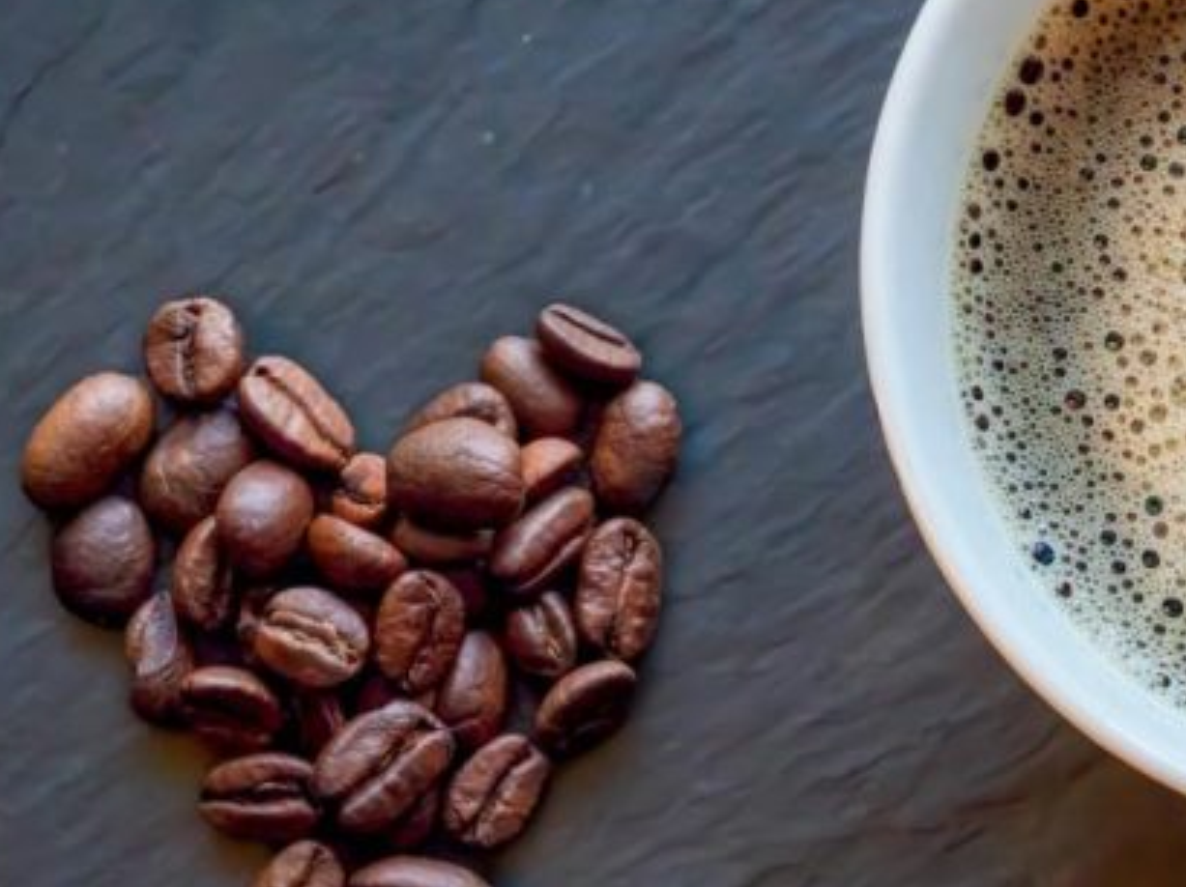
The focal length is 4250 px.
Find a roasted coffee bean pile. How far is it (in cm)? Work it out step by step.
Location: (366, 607)
Edge pixels: (169, 305), (517, 833)
Size in pixels = √((517 - 169)² + (833 - 305)²) = 632 px
True size ≈ 5.3 cm
Depth = focal length × true size / size in pixels = 4250 × 5.3 / 632 = 35.6 cm
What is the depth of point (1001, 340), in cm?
33.2
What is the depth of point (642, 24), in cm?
36.4
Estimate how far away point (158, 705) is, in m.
0.36
